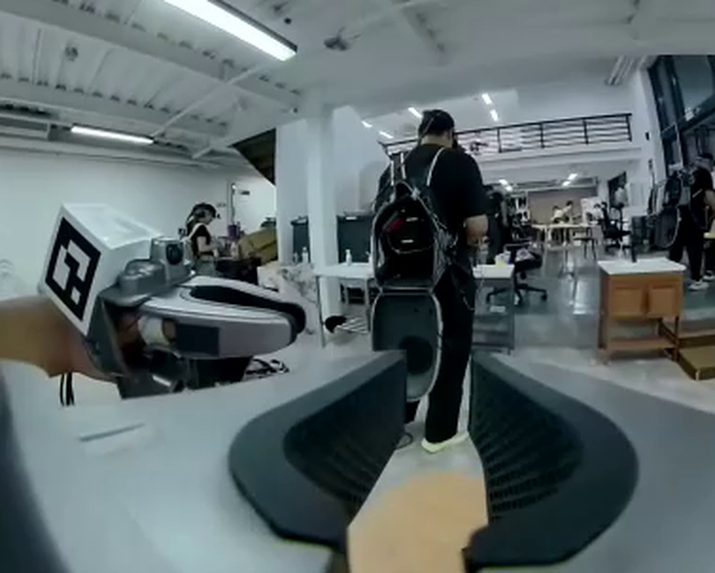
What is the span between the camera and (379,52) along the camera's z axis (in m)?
2.167

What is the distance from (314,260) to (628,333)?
3265 mm

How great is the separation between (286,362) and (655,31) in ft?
14.796

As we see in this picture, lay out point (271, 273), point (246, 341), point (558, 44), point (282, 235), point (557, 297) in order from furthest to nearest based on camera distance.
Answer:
point (282, 235)
point (271, 273)
point (557, 297)
point (558, 44)
point (246, 341)

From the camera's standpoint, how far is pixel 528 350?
2.259 metres

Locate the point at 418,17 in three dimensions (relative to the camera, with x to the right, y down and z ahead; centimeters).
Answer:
(36.7, -211.4, 161.7)

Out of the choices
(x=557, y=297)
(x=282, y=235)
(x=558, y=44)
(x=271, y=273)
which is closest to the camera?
(x=558, y=44)

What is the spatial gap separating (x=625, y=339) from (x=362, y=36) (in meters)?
3.481

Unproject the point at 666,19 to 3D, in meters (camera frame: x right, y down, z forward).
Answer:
(2.367, -2.049, 0.741)

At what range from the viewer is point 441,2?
1405mm

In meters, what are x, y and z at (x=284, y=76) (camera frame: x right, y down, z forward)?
(-0.936, -2.234, 2.686)

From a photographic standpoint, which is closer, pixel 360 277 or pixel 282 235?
pixel 360 277

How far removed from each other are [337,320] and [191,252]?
6.786 ft

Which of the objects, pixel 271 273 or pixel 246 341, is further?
pixel 271 273

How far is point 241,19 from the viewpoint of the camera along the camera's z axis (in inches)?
53.62

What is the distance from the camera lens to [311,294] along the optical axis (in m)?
3.343

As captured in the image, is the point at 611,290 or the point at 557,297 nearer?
the point at 611,290

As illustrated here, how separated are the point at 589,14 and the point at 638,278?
2209 mm

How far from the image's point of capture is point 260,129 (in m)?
3.726

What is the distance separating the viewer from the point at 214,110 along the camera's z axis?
140.04 inches

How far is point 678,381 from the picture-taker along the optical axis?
1198 mm

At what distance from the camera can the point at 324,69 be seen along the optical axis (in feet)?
8.303

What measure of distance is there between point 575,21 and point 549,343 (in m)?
2.908
